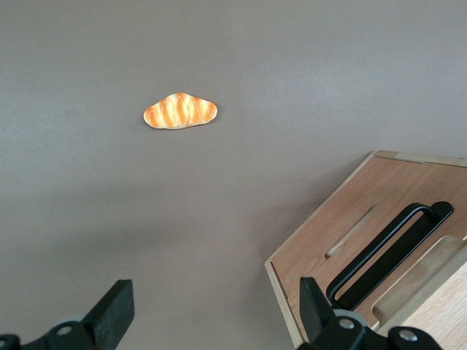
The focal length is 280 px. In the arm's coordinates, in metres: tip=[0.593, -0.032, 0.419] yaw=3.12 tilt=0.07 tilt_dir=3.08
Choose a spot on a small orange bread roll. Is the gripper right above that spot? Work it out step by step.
Small orange bread roll: at (180, 111)
Where the gripper would land: (213, 171)
Gap right in the picture: about -0.057 m
Gap up in the picture: about 0.115 m
Picture right, in the arm's axes = (cos(yaw), sin(yaw)) = (cos(3.12), sin(3.12)) = (-1.000, 0.022)
Picture up, in the arm's axes = (-sin(yaw), cos(yaw)) = (-0.022, -1.000)
Move = gap right * picture right + gap up * picture up = -0.057 * (-1.000, 0.022) + 0.115 * (-0.022, -1.000) = (0.054, -0.116) m
Target = tip + move = (0.593, -0.032) + (0.054, -0.116) = (0.647, -0.148) m
Distance to move = sqrt(0.054^2 + (-0.116)^2) = 0.128 m
Lined up (within 0.02 m)? 0.128 >= 0.02, so no
